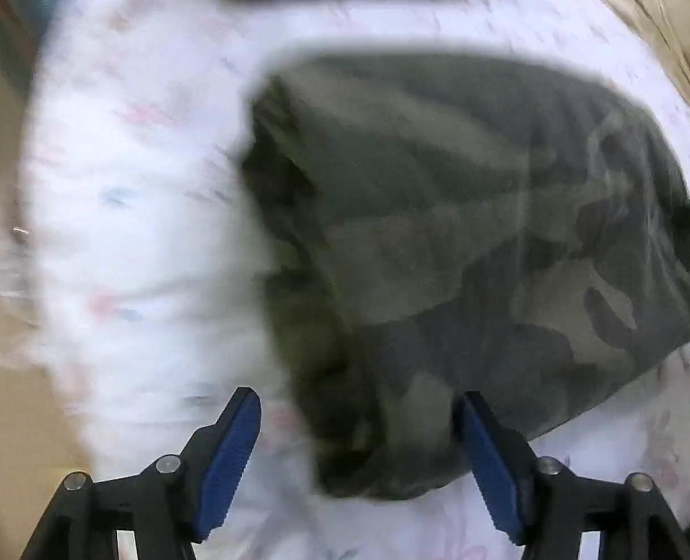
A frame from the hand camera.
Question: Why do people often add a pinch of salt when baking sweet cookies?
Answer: A little salt balances the sweetness and brings out the other flavors.

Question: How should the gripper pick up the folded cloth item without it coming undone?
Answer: Pinch through all the layers at a thick folded edge and lift slowly, supporting it from below if possible.

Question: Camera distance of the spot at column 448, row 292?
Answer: 4.5 in

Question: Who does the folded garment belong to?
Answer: The photo can't tell me that.

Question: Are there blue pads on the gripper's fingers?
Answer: Yes, both have blue pads.

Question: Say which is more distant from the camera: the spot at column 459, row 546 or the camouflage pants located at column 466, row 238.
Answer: the spot at column 459, row 546

